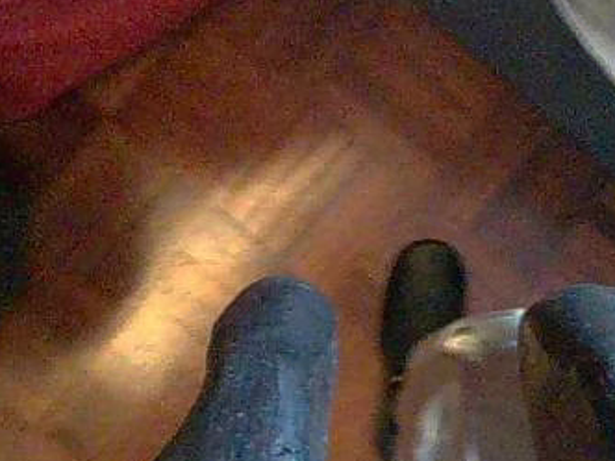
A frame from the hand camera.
In camera coordinates, the spot at [552, 299] has a depth of 9.6 centimetres.
Of the spot at [299, 341] and the spot at [269, 269], the one sitting further away is the spot at [269, 269].
Along the camera's viewing axis, the spot at [269, 232] is 65.1 centimetres out.
In this image, the depth of the spot at [345, 128] is roughly 65.0 centimetres.
The estimated depth of the spot at [558, 245] from the camera is 63.2 centimetres.
The segment joining the spot at [397, 278] and the spot at [269, 269] has a length of 11.0 centimetres.
The straight-line distance between the spot at [299, 341] and the spot at [552, 299] is 3.5 centimetres.
